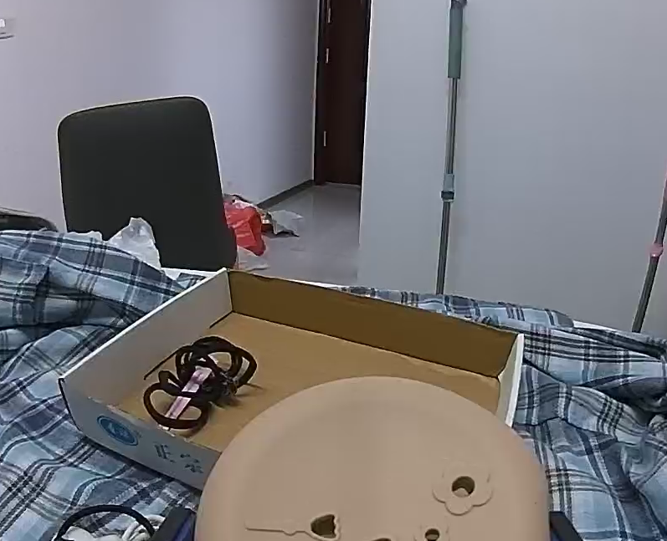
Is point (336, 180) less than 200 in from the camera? Yes
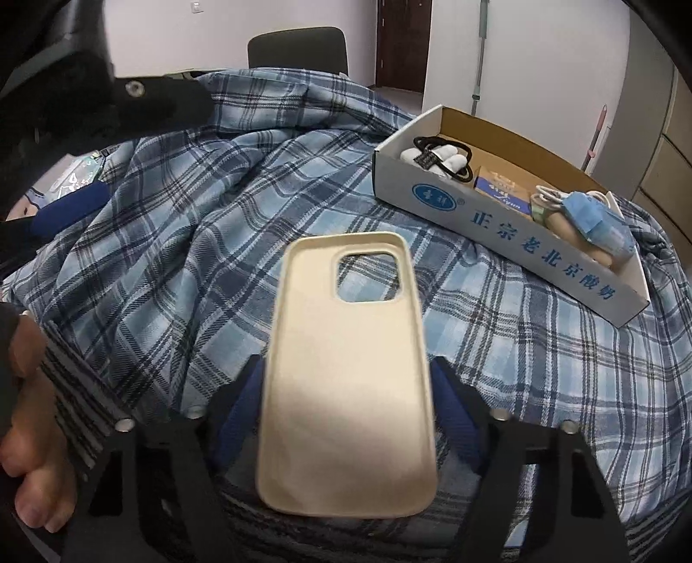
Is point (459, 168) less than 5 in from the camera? No
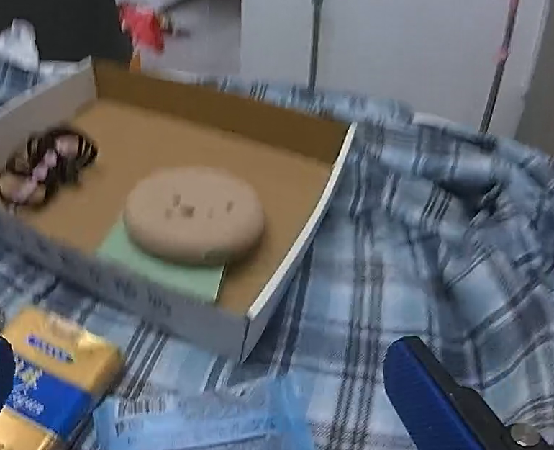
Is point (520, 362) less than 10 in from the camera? Yes
